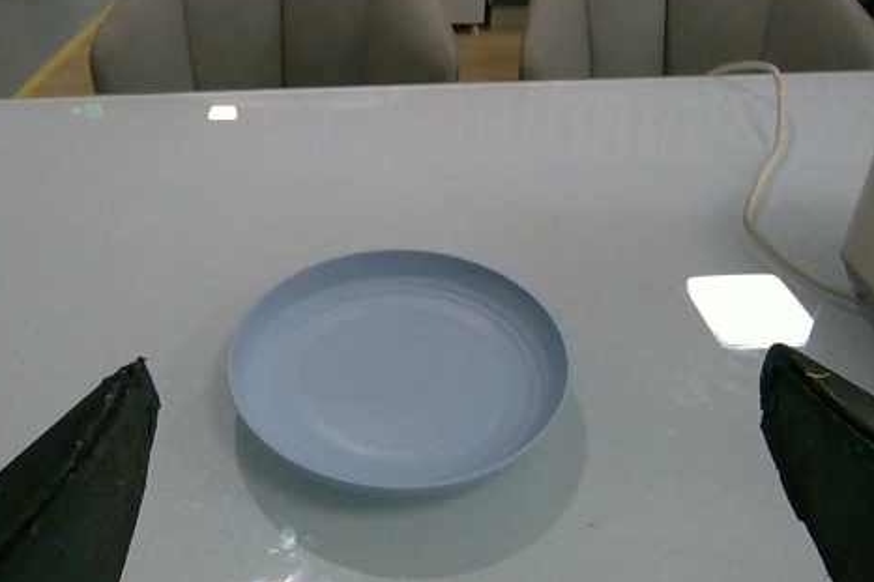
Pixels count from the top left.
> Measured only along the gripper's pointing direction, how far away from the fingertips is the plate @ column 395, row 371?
~0.260 m
